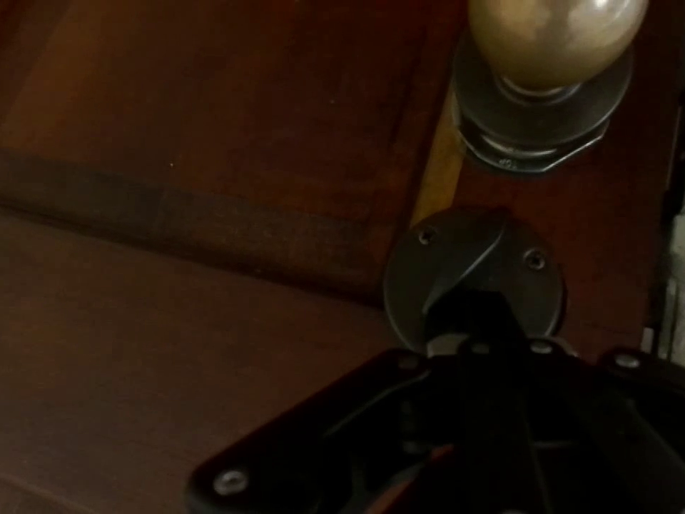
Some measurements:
how far apart the knob at x=557, y=40 and point x=16, y=301
I need it in millimeters. No need to be exact. 233 millimeters
how far apart point x=68, y=405 and point x=265, y=210
I need it in millimeters. No need to be exact. 109 millimeters
how far apart point x=552, y=78 and point x=642, y=440
I need it in millimeters. No need to be exact. 115 millimeters
how far apart point x=138, y=436 and point x=212, y=151
I need it in millimeters. No need to be exact. 129 millimeters
Estimate depth: point x=265, y=210. I need it in millimeters. No need to be exact. 237 millimeters
What depth does the camera see the knob at x=557, y=40 at, in millimeters? No need to be exact. 146 millimeters
